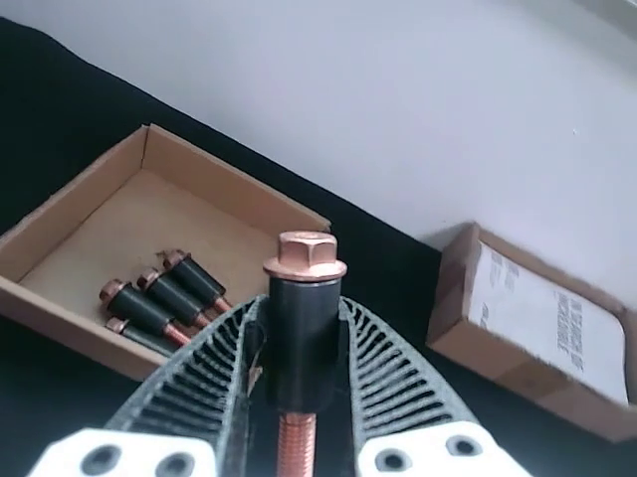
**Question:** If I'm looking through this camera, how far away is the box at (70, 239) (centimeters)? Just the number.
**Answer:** 29.9

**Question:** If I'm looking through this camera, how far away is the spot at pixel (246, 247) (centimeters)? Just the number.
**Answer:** 34.8

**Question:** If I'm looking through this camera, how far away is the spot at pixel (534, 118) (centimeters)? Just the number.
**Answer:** 33.7

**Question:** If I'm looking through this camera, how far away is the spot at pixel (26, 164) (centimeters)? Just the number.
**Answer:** 32.1

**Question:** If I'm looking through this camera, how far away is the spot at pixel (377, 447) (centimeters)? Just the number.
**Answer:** 7.7

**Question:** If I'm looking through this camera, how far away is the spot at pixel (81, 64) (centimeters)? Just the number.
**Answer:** 40.0

